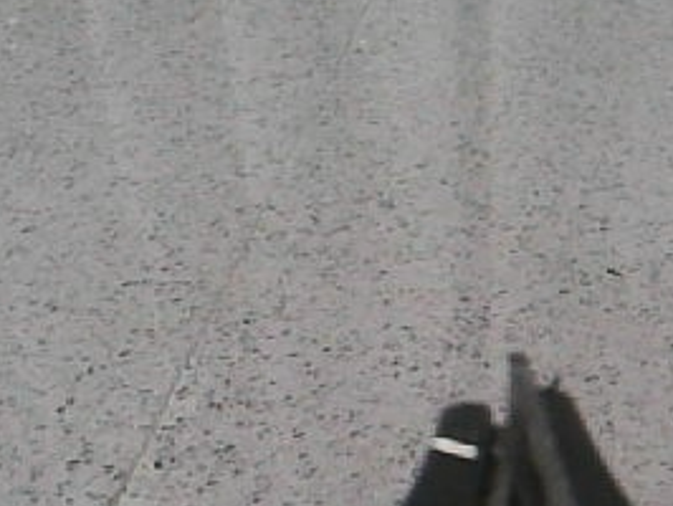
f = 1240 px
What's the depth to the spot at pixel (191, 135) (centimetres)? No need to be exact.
49 cm
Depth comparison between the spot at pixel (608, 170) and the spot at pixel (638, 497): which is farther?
The spot at pixel (608, 170)
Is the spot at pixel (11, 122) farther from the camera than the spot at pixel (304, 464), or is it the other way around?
The spot at pixel (11, 122)
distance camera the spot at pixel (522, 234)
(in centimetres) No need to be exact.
42 cm
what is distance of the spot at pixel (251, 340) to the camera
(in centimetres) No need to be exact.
38 cm
